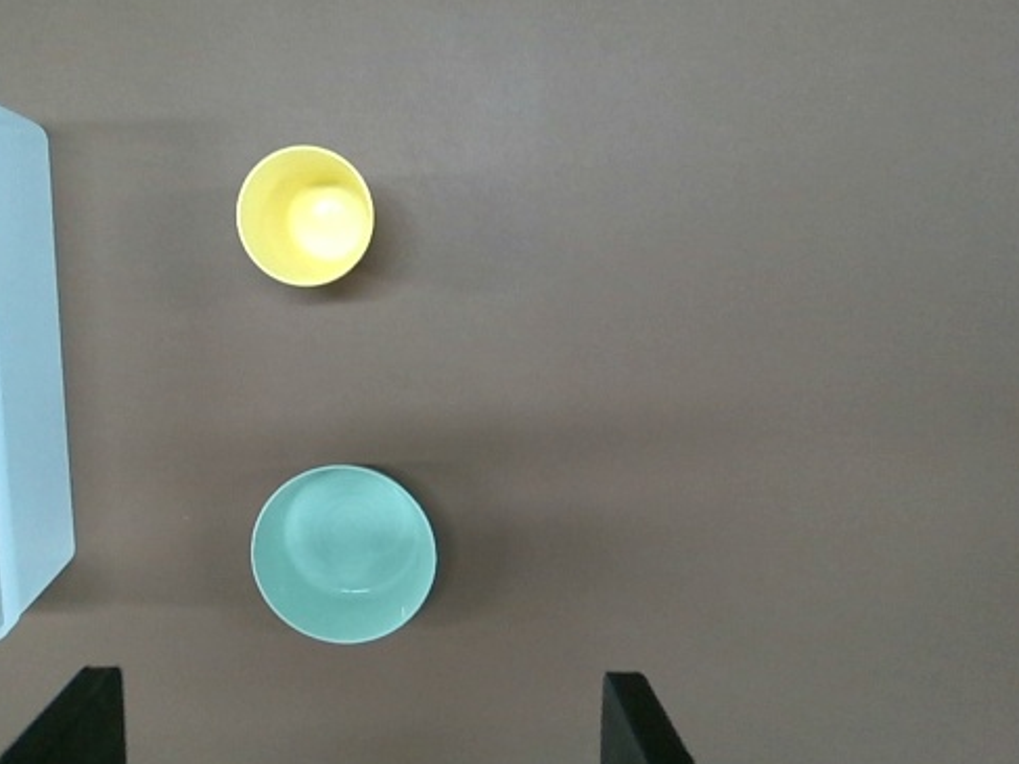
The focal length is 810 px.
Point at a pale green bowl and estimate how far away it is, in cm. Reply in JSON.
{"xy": [344, 545], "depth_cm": 56.8}
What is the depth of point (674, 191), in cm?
51.9
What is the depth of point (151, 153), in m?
0.530
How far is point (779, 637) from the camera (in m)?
0.563
